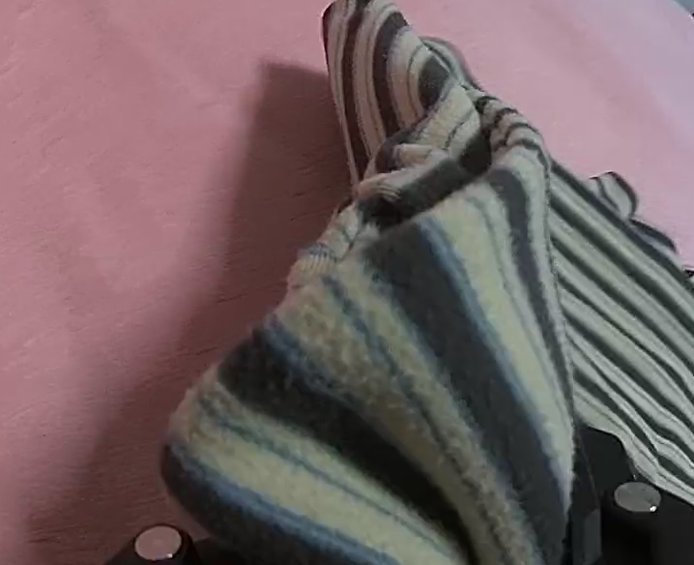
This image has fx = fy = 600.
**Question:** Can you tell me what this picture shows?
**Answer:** A striped piece of fabric in dark, cream and blue tones is bunched up near black gripper parts, above a pink surface.

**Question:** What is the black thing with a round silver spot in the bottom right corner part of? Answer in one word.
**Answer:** Gripper

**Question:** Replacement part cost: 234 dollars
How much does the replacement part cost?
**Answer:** The replacement part costs 234 dollars.

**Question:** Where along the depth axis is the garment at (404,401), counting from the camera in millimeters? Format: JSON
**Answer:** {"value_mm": 73}

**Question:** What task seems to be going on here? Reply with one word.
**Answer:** Folding

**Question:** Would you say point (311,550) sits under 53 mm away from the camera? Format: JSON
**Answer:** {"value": false}

